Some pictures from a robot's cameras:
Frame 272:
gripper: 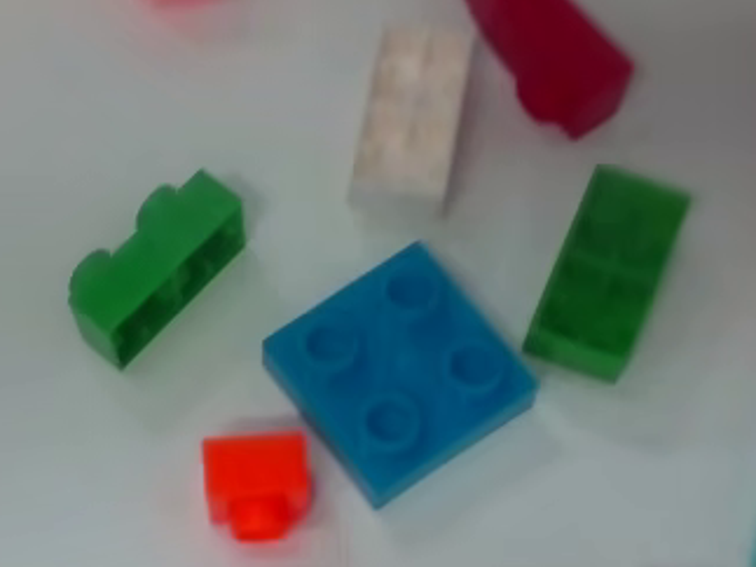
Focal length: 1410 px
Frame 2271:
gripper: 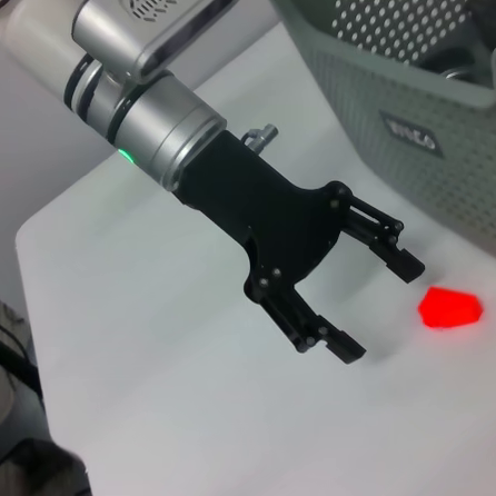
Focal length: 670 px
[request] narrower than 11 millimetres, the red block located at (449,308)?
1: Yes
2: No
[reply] 2
